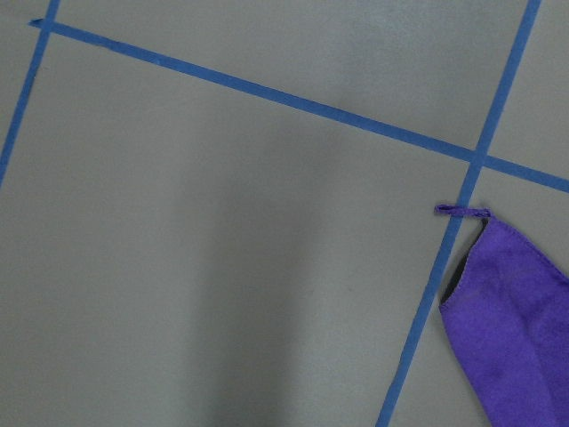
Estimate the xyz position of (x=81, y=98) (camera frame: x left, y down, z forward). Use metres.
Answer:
(0.176, -0.098, 0.354)

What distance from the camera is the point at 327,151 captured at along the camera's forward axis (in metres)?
0.339

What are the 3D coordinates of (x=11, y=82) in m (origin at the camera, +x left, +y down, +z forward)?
(0.240, -0.114, 0.358)

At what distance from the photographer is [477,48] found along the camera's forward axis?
32.8cm

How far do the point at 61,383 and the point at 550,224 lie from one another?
1.424 ft

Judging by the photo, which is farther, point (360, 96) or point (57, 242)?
point (57, 242)

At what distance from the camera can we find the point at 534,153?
32.7 cm

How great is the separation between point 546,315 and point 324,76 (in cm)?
26.3

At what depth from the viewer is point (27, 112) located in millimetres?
358

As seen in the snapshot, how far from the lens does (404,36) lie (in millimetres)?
332

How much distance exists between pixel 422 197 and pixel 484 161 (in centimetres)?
5.6

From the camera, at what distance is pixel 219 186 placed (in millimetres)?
346

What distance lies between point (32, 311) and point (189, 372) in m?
0.150

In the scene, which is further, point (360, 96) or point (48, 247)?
point (48, 247)

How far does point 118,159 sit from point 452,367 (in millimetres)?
330

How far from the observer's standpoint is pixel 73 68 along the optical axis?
1.160ft

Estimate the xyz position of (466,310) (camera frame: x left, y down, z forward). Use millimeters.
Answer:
(-144, 79, 329)

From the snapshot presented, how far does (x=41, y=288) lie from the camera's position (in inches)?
14.17

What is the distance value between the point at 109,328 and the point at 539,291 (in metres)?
0.358

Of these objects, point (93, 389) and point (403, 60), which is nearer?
point (403, 60)

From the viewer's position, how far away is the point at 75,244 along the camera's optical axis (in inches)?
14.04
